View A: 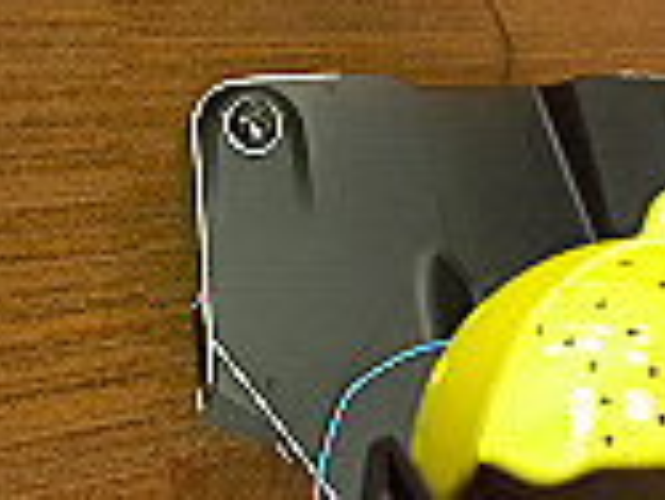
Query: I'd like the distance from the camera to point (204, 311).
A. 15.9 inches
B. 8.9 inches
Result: A
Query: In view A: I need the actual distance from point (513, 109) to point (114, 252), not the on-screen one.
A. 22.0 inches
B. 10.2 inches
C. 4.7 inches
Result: A
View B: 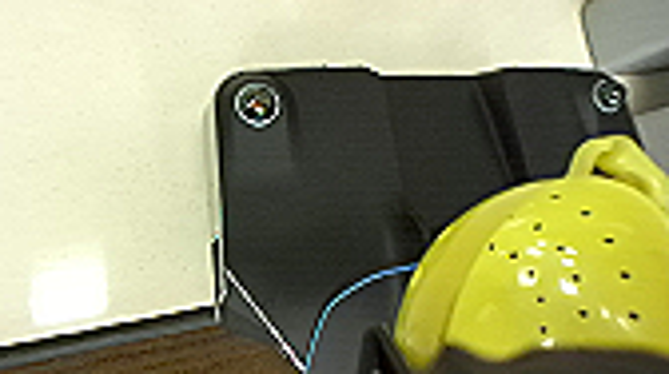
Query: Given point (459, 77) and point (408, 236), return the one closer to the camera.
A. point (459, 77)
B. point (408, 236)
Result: B
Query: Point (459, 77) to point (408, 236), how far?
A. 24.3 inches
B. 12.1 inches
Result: B
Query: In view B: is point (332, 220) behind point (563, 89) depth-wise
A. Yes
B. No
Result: B
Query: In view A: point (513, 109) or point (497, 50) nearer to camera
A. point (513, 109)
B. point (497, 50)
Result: A
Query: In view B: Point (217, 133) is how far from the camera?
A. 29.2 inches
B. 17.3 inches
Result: B
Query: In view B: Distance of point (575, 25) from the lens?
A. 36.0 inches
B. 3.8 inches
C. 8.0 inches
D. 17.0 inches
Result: A
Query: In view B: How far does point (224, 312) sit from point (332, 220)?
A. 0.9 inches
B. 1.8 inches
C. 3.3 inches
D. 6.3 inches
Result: D
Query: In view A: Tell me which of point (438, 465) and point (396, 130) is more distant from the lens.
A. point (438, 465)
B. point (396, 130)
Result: B
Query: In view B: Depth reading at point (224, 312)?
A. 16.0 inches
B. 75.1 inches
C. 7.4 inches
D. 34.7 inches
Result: A
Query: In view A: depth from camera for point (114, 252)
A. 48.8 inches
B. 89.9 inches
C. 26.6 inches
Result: C
